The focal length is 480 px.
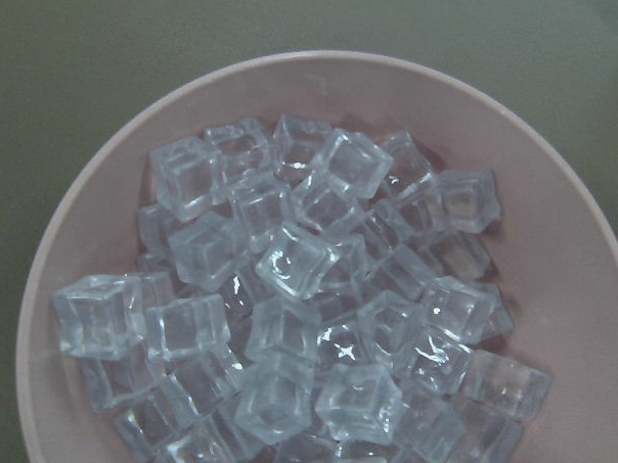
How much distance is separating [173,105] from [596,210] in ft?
0.54

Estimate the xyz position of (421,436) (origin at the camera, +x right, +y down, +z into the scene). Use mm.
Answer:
(47, 87, 200)

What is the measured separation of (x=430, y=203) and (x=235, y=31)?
0.17 metres

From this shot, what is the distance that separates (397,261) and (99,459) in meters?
0.14

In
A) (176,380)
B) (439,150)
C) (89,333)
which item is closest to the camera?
(89,333)

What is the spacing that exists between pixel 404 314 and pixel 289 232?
0.204ft

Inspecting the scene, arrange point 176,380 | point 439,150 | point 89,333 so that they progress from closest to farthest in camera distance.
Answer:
1. point 89,333
2. point 176,380
3. point 439,150

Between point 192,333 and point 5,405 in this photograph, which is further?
point 5,405

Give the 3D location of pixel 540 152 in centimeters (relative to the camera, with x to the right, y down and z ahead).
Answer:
(9.0, -3.1, 18.6)

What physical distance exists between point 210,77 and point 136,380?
0.12 m

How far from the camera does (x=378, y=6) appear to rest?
1.018 ft

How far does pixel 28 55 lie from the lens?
0.909ft

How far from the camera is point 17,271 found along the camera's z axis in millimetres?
242

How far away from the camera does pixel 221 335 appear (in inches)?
7.86

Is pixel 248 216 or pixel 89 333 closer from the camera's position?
pixel 89 333

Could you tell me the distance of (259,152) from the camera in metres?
0.20

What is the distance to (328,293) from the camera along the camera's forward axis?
0.674 ft

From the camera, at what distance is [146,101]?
0.28m

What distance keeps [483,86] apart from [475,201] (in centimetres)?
12.6

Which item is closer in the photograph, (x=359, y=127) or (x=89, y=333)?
(x=89, y=333)

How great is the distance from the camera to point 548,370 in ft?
0.68

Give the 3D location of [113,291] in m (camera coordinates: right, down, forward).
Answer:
(-0.072, 0.022, 0.175)

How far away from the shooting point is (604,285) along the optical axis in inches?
7.19
